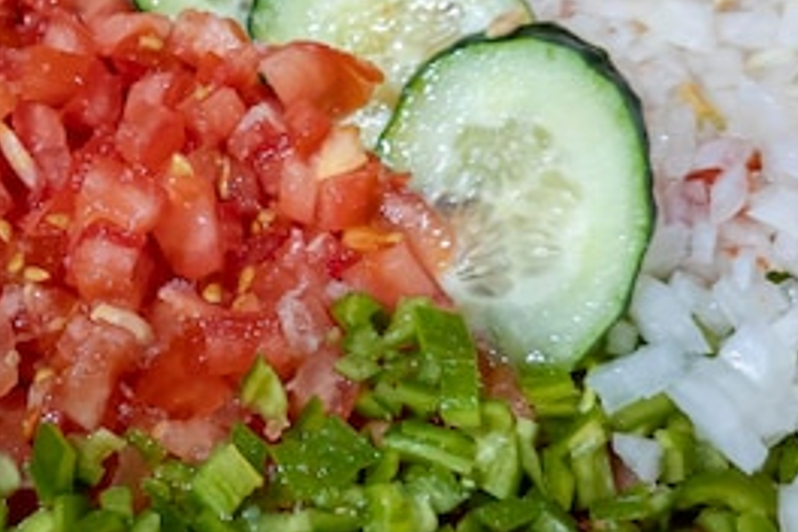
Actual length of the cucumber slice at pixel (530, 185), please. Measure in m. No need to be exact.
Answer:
I make the cucumber slice at pixel (530, 185) about 0.05m.
